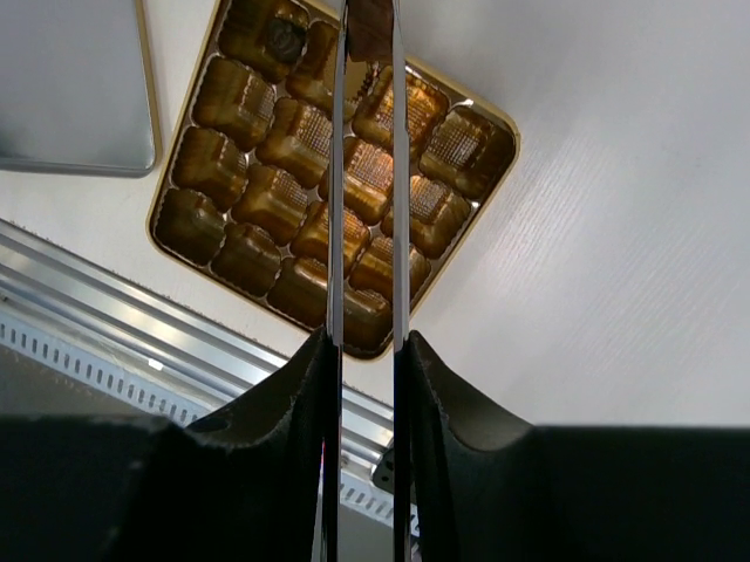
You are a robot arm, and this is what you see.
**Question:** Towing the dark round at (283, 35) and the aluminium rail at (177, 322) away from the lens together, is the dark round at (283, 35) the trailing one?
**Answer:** yes

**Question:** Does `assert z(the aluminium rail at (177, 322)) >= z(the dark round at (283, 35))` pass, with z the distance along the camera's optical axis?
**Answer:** yes

